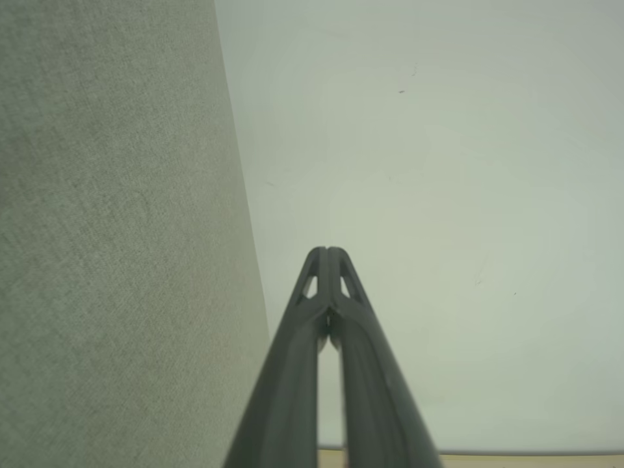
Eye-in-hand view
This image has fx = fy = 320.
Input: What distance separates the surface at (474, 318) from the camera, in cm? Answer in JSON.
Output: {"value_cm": 84.0}
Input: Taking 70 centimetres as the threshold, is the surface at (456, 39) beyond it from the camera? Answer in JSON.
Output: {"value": false}
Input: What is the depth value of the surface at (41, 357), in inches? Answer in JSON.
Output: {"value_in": 5.4}
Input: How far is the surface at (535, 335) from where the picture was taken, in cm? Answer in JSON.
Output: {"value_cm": 86.3}
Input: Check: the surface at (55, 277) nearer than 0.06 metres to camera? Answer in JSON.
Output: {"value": false}
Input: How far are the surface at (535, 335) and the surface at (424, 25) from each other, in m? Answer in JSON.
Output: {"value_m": 0.841}
